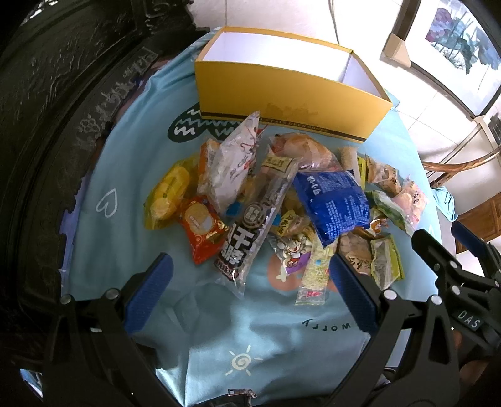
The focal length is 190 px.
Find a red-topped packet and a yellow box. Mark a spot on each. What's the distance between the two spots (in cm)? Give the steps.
Red-topped packet: at (206, 231), depth ≈ 23.0 cm
Yellow box: at (301, 82), depth ≈ 23.7 cm
Difference in the image plane ≈ 24.6 cm
Depth difference = 23.7 − 23.0 = 0.7 cm
Total distance = √(difference in the image plane² + depth difference²) = √(24.6² + 0.7²) = 24.6 cm
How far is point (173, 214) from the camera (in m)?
0.231
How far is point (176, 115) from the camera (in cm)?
33.5
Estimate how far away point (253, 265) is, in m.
0.233
